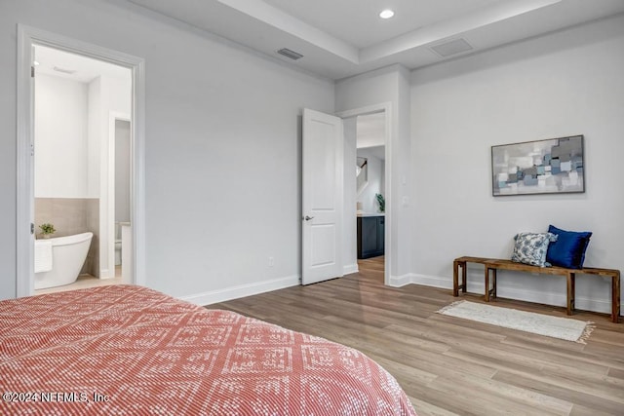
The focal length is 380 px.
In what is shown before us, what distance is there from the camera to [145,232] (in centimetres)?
346

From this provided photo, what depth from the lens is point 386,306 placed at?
3934 mm

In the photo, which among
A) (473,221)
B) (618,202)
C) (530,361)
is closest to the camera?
(530,361)

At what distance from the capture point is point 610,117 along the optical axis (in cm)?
370

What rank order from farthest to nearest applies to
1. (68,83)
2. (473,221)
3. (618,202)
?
(68,83) > (473,221) > (618,202)

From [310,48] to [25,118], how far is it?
290 centimetres

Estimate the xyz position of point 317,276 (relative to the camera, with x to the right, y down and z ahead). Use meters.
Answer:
(0.07, 0.92, 5.11)

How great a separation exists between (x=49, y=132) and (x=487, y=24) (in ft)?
19.0

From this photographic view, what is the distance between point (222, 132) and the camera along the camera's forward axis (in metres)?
4.11

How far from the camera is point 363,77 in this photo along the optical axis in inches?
208

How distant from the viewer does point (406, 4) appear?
3816 mm

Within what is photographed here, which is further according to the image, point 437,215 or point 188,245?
point 437,215

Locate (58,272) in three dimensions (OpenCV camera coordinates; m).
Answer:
(-3.28, 0.83, 4.92)

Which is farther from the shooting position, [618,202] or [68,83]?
[68,83]

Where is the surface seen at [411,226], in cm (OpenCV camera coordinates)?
(135, 25, 514)

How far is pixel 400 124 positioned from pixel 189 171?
2.71 meters

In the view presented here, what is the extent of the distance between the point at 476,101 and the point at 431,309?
2544 millimetres

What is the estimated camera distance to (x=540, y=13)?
11.9 feet

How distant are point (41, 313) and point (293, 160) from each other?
380cm

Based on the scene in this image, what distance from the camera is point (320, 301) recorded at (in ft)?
13.6

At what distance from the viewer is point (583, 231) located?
383 cm

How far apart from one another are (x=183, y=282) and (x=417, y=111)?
11.9 feet

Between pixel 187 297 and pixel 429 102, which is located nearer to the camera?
pixel 187 297
